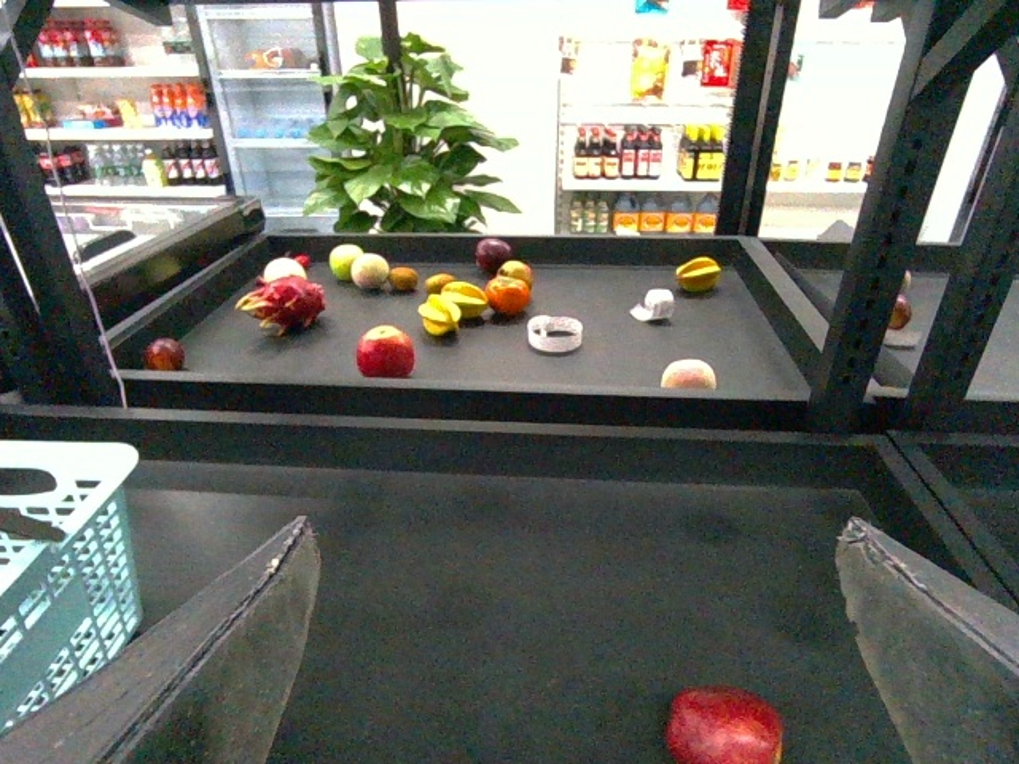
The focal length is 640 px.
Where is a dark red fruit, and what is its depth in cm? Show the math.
Pixel: (723, 729)
Endpoints: (666, 725), (782, 725)
Apparent size = 782 - 666 = 116 px
True size ≈ 8.7 cm
Distance = focal length · true size / apparent size = 640 · 8.7 / 116 = 48.0 cm
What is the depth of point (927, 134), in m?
0.649
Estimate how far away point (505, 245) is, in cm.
144.8
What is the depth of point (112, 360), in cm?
91.7
